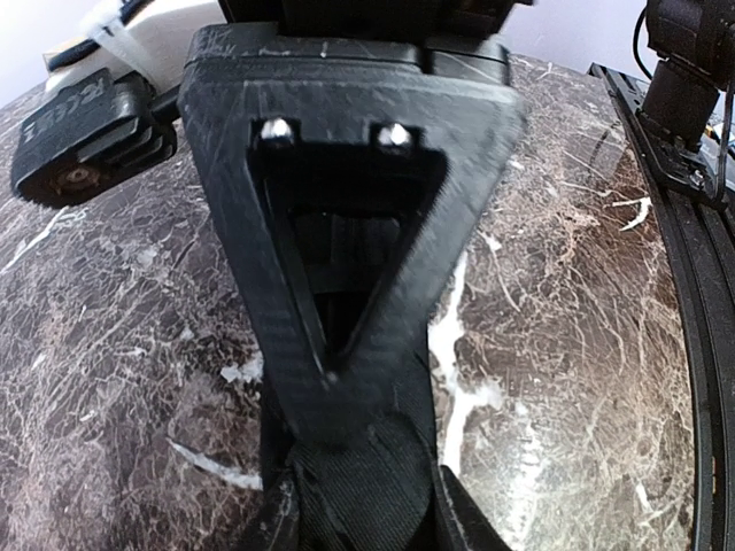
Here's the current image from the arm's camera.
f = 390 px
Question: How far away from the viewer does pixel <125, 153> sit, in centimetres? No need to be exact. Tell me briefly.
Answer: Looks like 10 centimeters.

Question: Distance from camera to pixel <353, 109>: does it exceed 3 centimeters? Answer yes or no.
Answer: Yes.

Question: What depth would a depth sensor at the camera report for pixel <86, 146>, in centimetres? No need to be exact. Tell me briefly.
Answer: 9 centimeters, roughly.

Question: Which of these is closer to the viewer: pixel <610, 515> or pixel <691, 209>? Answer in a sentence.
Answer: Pixel <610, 515> is nearer the lens.

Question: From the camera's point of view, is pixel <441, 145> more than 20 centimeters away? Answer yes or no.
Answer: No.

